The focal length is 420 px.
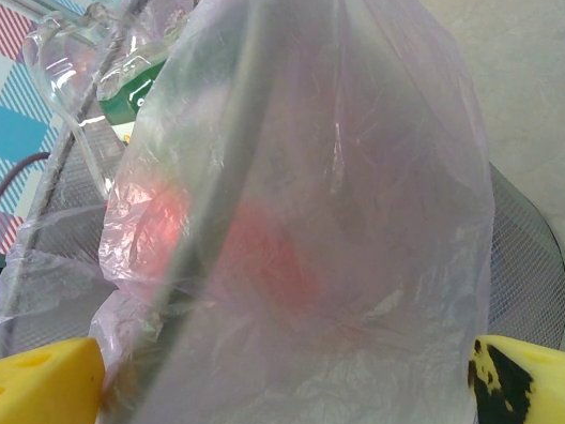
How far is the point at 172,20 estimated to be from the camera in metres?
0.245

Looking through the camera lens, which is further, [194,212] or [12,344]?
[12,344]

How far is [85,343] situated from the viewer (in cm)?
8.8

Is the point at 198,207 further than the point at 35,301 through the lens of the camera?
No

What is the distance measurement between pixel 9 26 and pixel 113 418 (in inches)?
34.30

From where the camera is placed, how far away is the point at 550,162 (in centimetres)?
30.9

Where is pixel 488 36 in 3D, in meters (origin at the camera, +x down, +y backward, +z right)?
(-0.163, -0.386, 0.192)

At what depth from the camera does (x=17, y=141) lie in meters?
0.723

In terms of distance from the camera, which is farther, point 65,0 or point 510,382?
point 65,0

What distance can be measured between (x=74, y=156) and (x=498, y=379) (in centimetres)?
27.6

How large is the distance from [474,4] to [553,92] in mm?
144

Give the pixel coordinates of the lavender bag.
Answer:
[369, 156]

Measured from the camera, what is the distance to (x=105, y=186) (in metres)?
0.287

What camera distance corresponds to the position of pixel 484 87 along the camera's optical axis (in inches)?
14.71

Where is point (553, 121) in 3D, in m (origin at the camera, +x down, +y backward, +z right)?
(-0.069, -0.317, 0.206)

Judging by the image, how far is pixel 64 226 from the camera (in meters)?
0.264

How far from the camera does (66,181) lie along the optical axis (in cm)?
27.4
